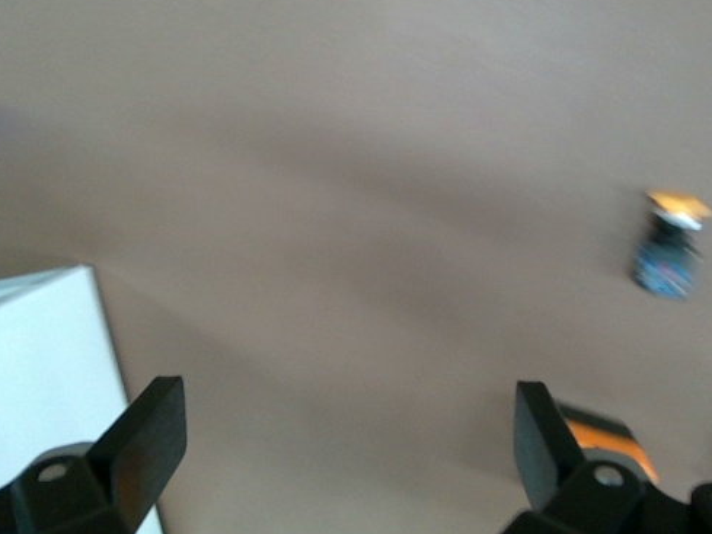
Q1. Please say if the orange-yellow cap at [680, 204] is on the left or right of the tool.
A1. right

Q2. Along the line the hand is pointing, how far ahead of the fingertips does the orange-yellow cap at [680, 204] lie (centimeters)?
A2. 28.0

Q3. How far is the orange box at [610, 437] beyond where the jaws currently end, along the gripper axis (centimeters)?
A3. 29.2

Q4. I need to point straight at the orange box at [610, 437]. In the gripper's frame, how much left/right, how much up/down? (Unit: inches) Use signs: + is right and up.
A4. [7.9, -7.4]

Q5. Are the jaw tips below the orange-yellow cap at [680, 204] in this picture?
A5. yes

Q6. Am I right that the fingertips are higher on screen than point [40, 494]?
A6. yes

